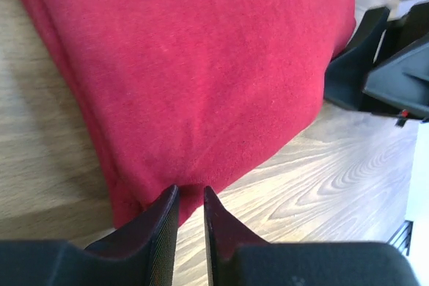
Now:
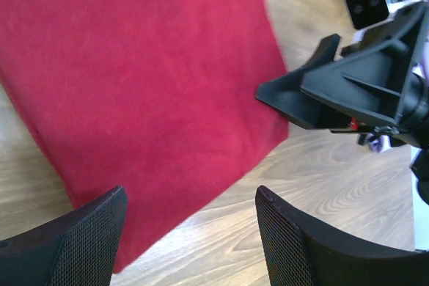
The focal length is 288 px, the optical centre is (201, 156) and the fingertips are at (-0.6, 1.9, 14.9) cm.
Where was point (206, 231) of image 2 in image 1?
[246, 196]
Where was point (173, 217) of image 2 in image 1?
[226, 174]
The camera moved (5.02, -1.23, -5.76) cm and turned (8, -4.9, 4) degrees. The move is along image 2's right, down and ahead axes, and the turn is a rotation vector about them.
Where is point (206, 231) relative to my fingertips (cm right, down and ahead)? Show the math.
Same point in image 1: (246, 196)
Lens distortion: small
With the camera's turn undone = (246, 196) rotated by (-8, 4.9, -4) degrees = (278, 235)
Disparity in x = 278 - 206 = 72 px
Pixels from centre = 278 - 201 = 77 px
Depth = (focal length * move right - pixels from centre * move ahead) / disparity = (288 * 5.02 - 77 * (-5.76)) / 72 = (1445.76 - (-443.52)) / 72 = 1889.28 / 72 = 26.2 cm
Right of the camera = (x - centre x) * depth / focal length = (206 - 201) * 26.2 / 288 = 0.5 cm
Down from the camera = (y - centre y) * depth / focal length = (231 - 156) * 26.2 / 288 = 6.8 cm
From the fingertips = (right, down, depth) - fingertips = (0.5, 6.8, 26.2) - (-0.6, 1.9, 14.9) = (1.1, 4.9, 11.3) cm
Between the fingers? no
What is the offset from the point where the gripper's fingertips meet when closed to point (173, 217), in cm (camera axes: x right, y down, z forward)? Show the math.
Same point in image 1: (226, 174)
Lens distortion: small
With the camera's turn undone = (226, 174) rotated by (-8, 4.9, -4) degrees = (254, 213)
Disparity in x = 254 - 173 = 81 px
Pixels from centre = 254 - 201 = 53 px
Depth = (focal length * move right - pixels from centre * move ahead) / disparity = (288 * 5.02 - 53 * (-5.76)) / 81 = (1445.76 - (-305.28)) / 81 = 1751.04 / 81 = 21.6 cm
Right of the camera = (x - centre x) * depth / focal length = (173 - 201) * 21.6 / 288 = -2.1 cm
Down from the camera = (y - centre y) * depth / focal length = (217 - 156) * 21.6 / 288 = 4.6 cm
From the fingertips = (right, down, depth) - fingertips = (-2.1, 4.6, 21.6) - (-0.6, 1.9, 14.9) = (-1.5, 2.7, 6.7) cm
Between the fingers? no
